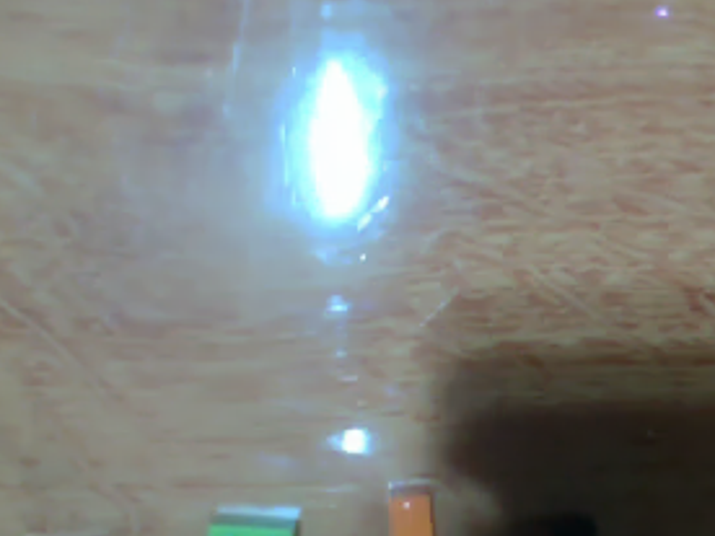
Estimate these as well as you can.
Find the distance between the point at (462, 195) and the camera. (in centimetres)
23
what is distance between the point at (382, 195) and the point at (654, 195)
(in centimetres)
5
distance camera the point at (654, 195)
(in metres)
0.23
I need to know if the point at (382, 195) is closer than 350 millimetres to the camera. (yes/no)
yes
